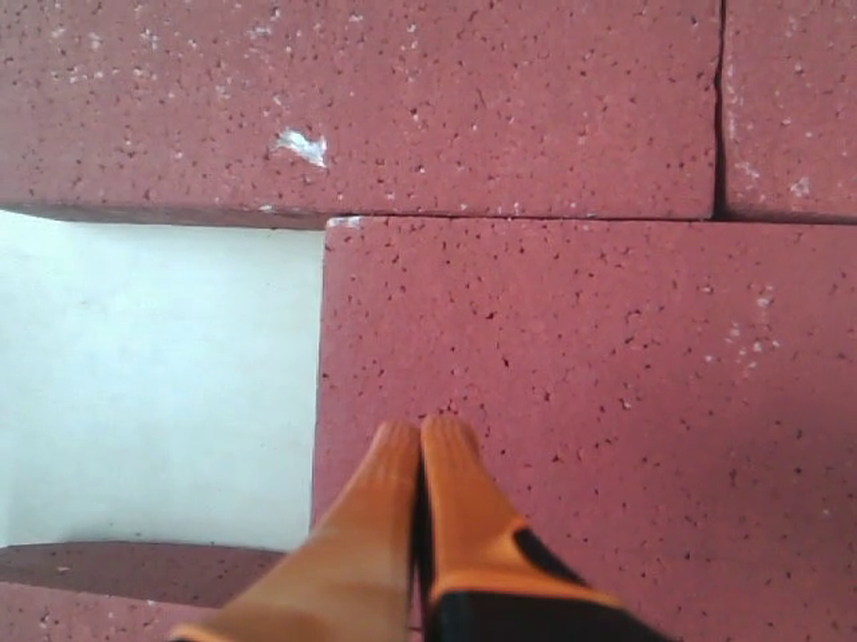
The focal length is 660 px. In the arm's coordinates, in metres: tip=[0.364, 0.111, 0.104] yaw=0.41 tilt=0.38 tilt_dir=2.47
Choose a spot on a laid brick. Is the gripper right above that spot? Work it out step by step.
Laid brick: pixel (652, 375)
Going straight down, the gripper lands at: (467, 398)
Gap right in the picture: about 0.052 m
Gap up in the picture: about 0.009 m
Picture right, in the arm's axes = (cos(yaw), sin(yaw)) = (cos(0.41), sin(0.41)) = (0.917, 0.399)
Picture up, in the arm's axes = (-sin(yaw), cos(yaw)) = (-0.399, 0.917)
Move = gap right * picture right + gap up * picture up = 0.052 * (0.917, 0.399) + 0.009 * (-0.399, 0.917) = (0.044, 0.029) m
Target = tip + move = (0.364, 0.111) + (0.044, 0.029) = (0.408, 0.140) m
Distance to move = sqrt(0.044^2 + 0.029^2) = 0.053 m
Lined up (within 0.02 m)? 0.053 >= 0.02, so no
